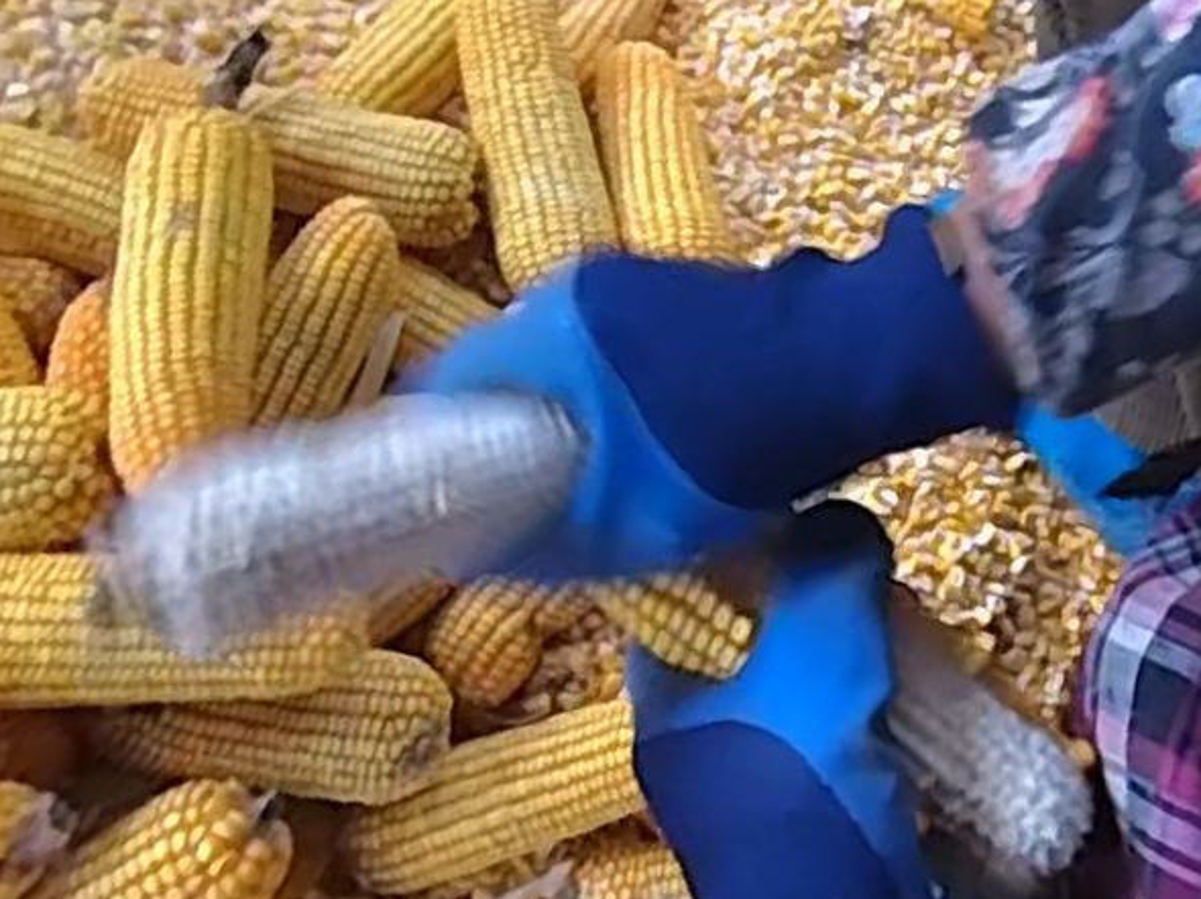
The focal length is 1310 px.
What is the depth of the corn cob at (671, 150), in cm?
71.4
